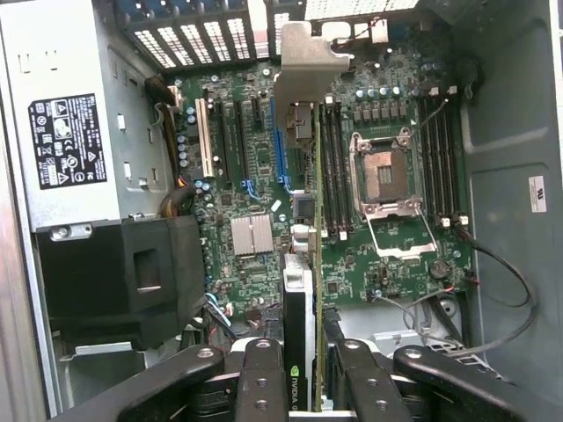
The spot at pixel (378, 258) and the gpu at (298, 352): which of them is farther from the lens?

The more distant is the spot at pixel (378, 258).

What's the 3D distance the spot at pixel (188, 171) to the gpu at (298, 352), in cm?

approx 30.7 cm

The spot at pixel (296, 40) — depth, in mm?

Depth: 118 mm.

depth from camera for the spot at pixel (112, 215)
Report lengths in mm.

It's about 252 mm away.

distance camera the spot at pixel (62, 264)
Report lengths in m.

About 0.252 m.

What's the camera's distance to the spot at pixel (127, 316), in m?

Roughly 0.256 m.

